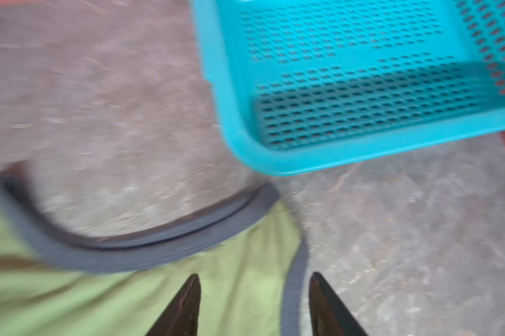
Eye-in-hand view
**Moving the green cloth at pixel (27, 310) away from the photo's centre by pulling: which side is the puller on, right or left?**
left

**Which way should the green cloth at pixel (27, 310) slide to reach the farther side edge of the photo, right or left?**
right

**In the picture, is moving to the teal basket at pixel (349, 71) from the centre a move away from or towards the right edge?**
towards

